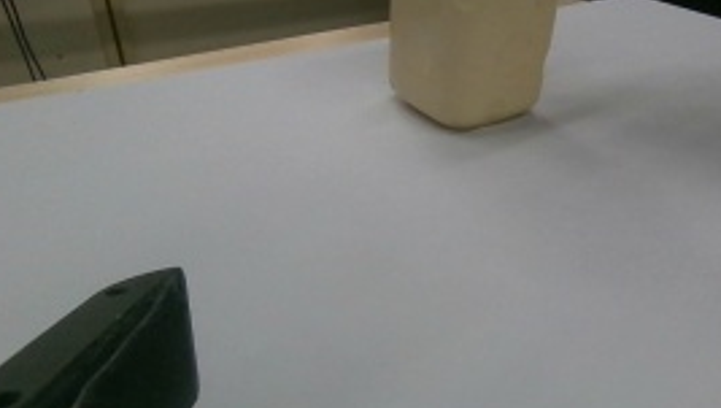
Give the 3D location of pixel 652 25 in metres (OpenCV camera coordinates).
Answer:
(0.290, -0.177, 0.572)

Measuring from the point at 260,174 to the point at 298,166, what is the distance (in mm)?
21

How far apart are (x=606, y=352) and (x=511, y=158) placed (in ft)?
0.502

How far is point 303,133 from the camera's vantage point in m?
0.362

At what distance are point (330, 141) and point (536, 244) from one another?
0.466ft

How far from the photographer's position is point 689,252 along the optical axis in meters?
0.261

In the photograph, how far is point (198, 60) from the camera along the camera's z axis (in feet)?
1.720

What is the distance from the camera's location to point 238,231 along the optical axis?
277 millimetres

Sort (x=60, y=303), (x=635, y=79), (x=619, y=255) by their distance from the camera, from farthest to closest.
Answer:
(x=635, y=79)
(x=619, y=255)
(x=60, y=303)

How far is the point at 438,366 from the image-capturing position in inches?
8.09

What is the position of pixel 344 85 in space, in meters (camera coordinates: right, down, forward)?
(-0.010, -0.084, 0.427)

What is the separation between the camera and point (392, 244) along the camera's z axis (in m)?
0.267

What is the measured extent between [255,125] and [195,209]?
95 millimetres

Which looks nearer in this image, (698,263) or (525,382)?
(525,382)

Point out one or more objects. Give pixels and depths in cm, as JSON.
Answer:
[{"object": "holder", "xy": [479, 20], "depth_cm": 32.1}]

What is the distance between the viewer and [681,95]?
423mm

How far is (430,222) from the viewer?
0.283 meters

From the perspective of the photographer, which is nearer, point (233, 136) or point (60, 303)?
point (60, 303)
